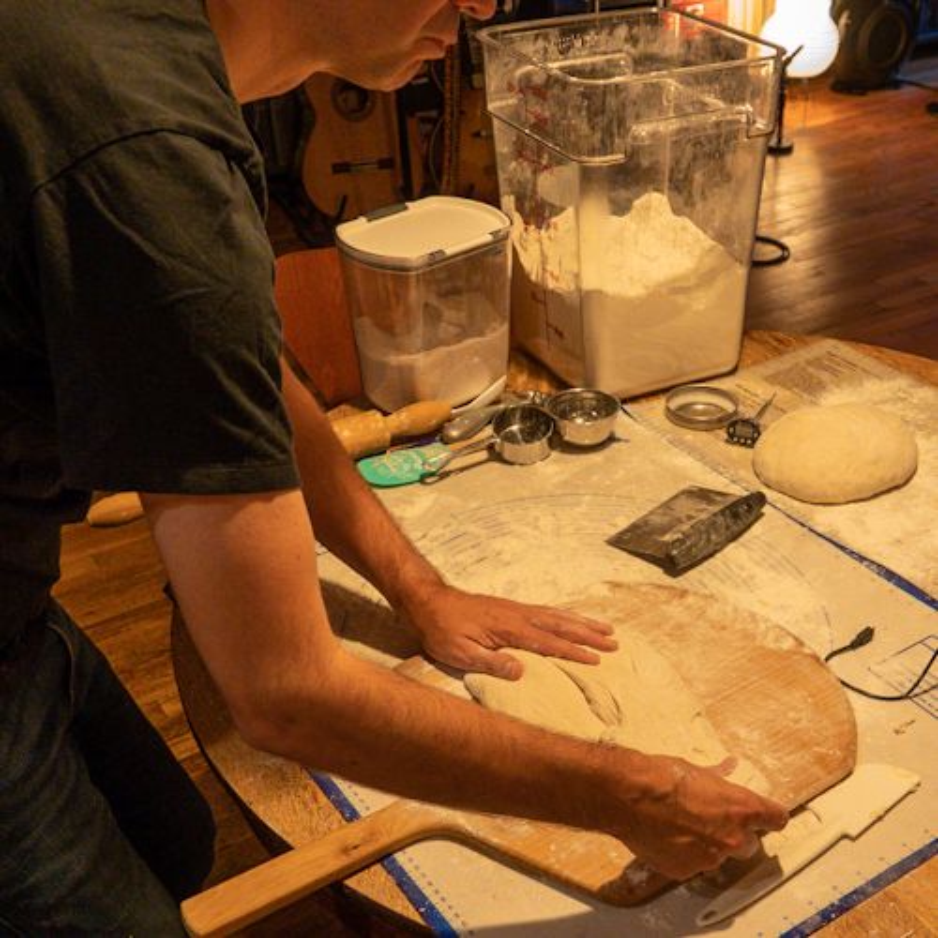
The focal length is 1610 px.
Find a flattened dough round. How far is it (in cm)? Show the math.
Position in the image: (614, 704)
Edge pixels: (468, 674), (764, 779)
Span in the image = √((764 - 468)² + (779 - 674)²) = 314 px
Actual span ≈ 24.8 cm
Depth = focal length × actual span / span in the image = 1610 × 24.8 / 314 = 127.2 cm
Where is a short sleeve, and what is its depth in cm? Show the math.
Position in the image: (162, 323)
Edge pixels: (128, 139), (192, 492)
Span in the image = √((192 - 128)² + (492 - 139)²) = 359 px
Actual span ≈ 22.0 cm
Depth = focal length × actual span / span in the image = 1610 × 22.0 / 359 = 98.7 cm
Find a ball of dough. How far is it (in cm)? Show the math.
Position in the image: (835, 453)
Edge pixels: (753, 458), (916, 449)
Span in the image = √((916 - 753)² + (458 - 449)²) = 163 px
Actual span ≈ 15.2 cm
Depth = focal length × actual span / span in the image = 1610 × 15.2 / 163 = 150.1 cm
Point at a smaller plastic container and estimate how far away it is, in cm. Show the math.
Position in the image: (428, 299)
Edge pixels: (428, 197), (430, 398)
Span in the image = √((430 - 428)² + (398 - 197)²) = 201 px
Actual span ≈ 20.8 cm
Depth = focal length × actual span / span in the image = 1610 × 20.8 / 201 = 166.6 cm
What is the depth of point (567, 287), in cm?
166.2
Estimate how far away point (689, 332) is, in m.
1.672
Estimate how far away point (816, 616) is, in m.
1.348
